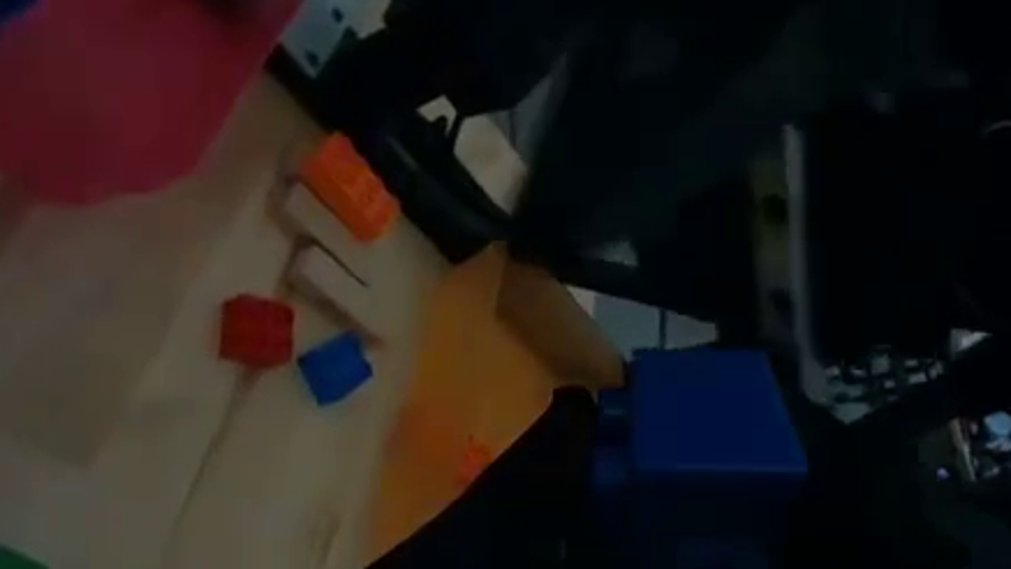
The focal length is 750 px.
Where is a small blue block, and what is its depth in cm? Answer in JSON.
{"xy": [334, 364], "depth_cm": 43.5}
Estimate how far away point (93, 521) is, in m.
0.31
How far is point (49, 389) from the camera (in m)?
0.31
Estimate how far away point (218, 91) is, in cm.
37.6
